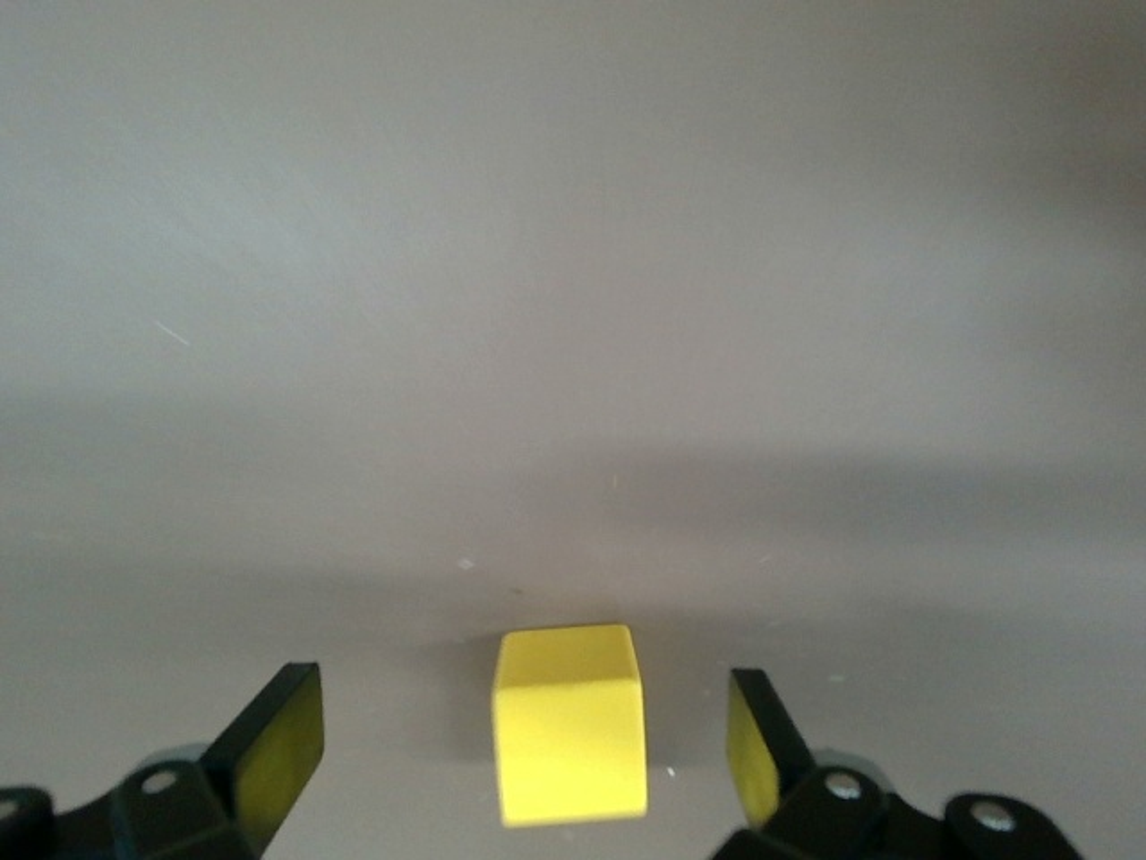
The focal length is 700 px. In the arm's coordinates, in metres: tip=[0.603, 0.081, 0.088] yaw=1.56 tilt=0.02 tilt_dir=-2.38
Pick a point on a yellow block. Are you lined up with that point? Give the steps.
Yellow block: pixel (566, 685)
Going straight down, the gripper lands at: (549, 562)
Offset right in the picture ≈ 0.006 m
Offset up in the picture ≈ -0.029 m
Picture right, in the arm's axes = (cos(yaw), sin(yaw)) = (cos(1.56), sin(1.56)) = (0.011, 1.000)
Picture up, in the arm's axes = (-sin(yaw), cos(yaw)) = (-1.000, 0.011)
Move = offset right * picture right + offset up * picture up = 0.006 * (0.011, 1.000) + (-0.029) * (-1.000, 0.011) = (0.029, 0.006) m
New position = tip + move = (0.603, 0.081) + (0.029, 0.006) = (0.632, 0.087) m
Length of the move = sqrt(0.029^2 + 0.006^2) = 0.030 m
Lined up (within 0.02 m)? 0.030 >= 0.02, so no
